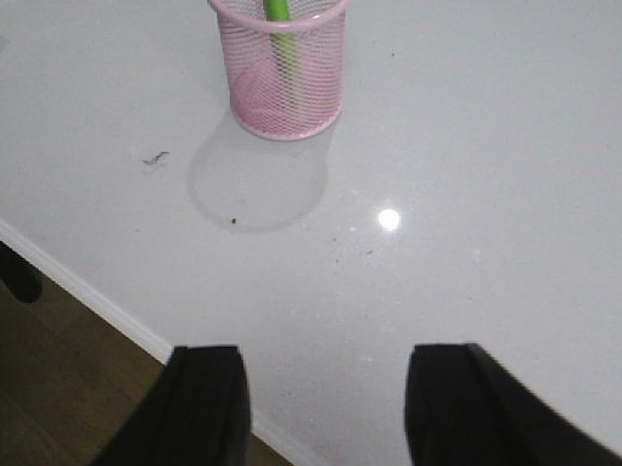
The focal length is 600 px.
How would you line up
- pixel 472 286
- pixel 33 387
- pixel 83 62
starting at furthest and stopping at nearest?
pixel 33 387 → pixel 83 62 → pixel 472 286

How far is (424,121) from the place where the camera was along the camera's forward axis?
423 mm

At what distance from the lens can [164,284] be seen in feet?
1.173

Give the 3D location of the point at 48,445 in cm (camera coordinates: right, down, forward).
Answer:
(-45.1, 36.5, 104.0)

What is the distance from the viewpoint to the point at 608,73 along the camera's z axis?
44.6 cm

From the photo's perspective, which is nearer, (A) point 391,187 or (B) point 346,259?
(B) point 346,259

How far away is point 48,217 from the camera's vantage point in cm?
38.3

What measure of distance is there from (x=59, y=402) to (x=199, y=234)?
0.854 metres

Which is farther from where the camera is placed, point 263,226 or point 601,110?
point 601,110

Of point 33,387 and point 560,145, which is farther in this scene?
point 33,387

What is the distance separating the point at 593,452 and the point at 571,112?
395 millimetres

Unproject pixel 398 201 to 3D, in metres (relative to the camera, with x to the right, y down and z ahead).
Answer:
(0.057, -0.021, 0.388)

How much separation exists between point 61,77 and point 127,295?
195 millimetres

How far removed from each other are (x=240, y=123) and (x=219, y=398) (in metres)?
0.344

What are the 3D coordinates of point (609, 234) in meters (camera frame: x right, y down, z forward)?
(0.185, 0.001, 0.373)

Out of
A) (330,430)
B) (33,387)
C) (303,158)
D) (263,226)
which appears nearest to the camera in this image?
(330,430)

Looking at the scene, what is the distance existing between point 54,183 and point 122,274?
0.088 metres

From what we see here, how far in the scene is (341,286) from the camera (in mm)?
356

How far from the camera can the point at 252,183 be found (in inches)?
15.59

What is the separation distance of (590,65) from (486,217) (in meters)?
0.167

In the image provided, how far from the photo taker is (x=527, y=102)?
43.1cm

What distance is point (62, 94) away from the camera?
1.441ft

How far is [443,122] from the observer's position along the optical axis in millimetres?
422
